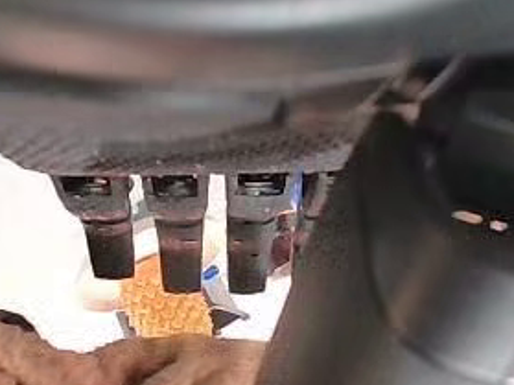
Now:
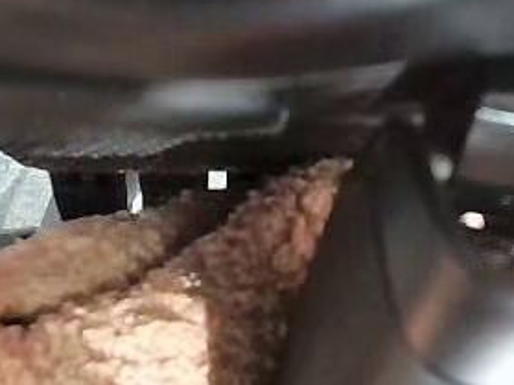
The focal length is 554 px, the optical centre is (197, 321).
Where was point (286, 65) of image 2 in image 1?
on the gripper
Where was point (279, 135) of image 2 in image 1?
on the gripper
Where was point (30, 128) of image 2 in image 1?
on the gripper
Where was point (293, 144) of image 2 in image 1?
on the gripper
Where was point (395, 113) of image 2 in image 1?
on the gripper
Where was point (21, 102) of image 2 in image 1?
on the gripper
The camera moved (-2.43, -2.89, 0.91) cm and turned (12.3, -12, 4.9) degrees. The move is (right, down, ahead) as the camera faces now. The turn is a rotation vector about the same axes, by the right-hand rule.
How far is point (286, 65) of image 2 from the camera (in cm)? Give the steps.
Same point in image 1: it moves with the camera, so can't triangulate
Depth ≈ 5.6 cm
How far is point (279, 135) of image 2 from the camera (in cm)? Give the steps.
Same point in image 1: it moves with the camera, so can't triangulate
Depth ≈ 6.8 cm
